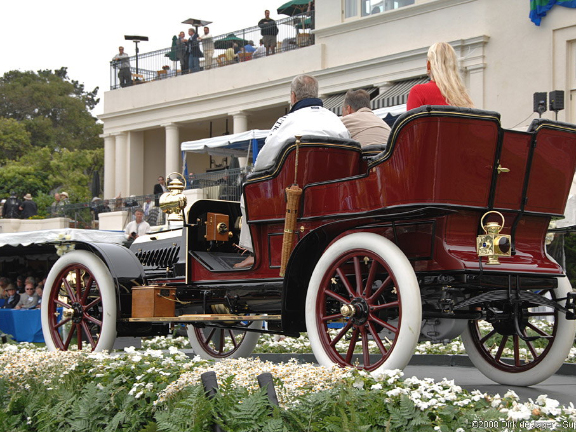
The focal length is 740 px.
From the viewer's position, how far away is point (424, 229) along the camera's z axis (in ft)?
14.6

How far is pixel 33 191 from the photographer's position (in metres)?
32.9

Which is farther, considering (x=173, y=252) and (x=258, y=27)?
(x=258, y=27)

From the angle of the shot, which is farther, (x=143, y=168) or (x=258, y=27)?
(x=143, y=168)

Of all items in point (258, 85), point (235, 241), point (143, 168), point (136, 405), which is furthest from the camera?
point (143, 168)

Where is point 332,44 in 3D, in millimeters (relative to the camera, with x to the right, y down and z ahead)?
(1482, -5724, 24591)

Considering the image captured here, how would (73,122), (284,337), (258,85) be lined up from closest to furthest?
(284,337)
(258,85)
(73,122)

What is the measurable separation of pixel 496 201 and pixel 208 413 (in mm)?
2143

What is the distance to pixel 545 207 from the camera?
15.4ft

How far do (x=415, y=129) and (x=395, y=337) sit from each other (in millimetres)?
1191

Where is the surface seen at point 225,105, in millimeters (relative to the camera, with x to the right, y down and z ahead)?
(-2372, -4200, 28193)

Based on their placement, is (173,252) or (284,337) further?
(284,337)

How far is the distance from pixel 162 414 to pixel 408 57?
19673 millimetres

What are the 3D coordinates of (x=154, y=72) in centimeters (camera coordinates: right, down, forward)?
(-573, -615, 3182)

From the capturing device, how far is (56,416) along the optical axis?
438cm

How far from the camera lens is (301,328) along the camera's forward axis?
5.01 metres

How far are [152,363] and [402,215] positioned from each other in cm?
181

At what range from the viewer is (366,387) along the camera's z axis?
3.69 meters

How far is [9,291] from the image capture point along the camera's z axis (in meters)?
15.5

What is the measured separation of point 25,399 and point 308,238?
2.11m

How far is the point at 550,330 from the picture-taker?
889 centimetres

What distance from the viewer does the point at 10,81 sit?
55236 mm

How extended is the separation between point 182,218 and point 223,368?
88.4 inches
